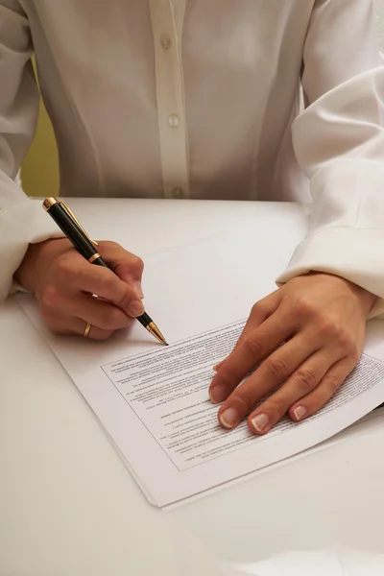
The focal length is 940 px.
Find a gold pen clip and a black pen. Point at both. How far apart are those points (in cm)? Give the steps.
Gold pen clip: at (70, 214), depth ≈ 65.1 cm
Black pen: at (88, 250), depth ≈ 64.9 cm
Gap in the image plane ≈ 2.8 cm
Depth gap = 65.1 - 64.9 = 0.2 cm
Total distance = √(gap in the image plane² + depth gap²) = √(2.8² + 0.2²) = 2.8 cm
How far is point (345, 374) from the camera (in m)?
0.578
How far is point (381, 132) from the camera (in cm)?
74.6
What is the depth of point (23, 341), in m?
0.634
